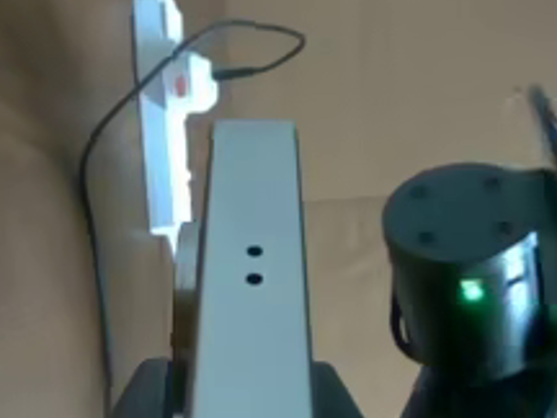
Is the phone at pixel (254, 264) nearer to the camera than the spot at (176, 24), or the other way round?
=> the phone at pixel (254, 264)
